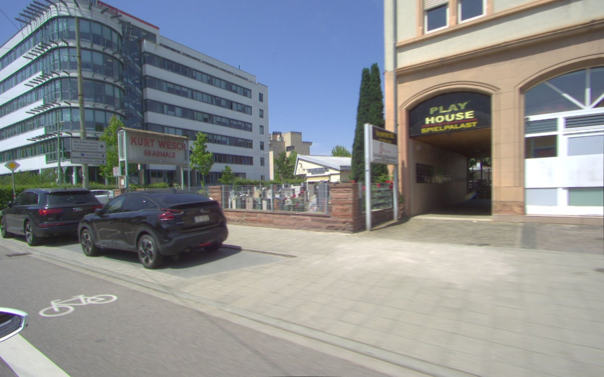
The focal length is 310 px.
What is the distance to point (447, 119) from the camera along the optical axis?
10002 mm

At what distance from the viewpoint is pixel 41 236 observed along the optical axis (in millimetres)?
9265

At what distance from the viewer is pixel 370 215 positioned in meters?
8.64

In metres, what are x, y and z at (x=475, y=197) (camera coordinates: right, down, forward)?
(12.07, 0.22, 21.58)

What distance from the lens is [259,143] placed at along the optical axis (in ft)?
201

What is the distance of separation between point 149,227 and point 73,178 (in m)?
36.4

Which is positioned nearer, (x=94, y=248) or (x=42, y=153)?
(x=94, y=248)

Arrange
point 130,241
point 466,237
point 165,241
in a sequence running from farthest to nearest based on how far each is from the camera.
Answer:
point 466,237 → point 130,241 → point 165,241

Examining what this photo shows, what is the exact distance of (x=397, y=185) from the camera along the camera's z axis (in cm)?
1030

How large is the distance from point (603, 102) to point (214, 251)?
10.4 meters

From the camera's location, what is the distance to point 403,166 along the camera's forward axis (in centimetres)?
1064

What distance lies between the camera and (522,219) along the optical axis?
8.56 metres

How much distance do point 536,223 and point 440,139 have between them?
4137 mm

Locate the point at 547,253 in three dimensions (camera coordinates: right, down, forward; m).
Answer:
(4.51, 1.05, 5.67)

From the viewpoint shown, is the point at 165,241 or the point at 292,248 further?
the point at 292,248

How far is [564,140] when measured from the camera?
27.3 feet

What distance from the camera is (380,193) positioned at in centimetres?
1061

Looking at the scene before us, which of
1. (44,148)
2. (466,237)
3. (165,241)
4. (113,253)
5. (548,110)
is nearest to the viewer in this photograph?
(165,241)

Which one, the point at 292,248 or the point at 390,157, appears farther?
the point at 390,157

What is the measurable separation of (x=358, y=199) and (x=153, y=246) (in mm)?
5217

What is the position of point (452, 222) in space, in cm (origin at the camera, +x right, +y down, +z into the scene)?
(459, 84, 946)

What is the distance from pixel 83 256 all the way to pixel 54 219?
2.49 metres

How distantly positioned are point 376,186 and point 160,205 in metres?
7.00
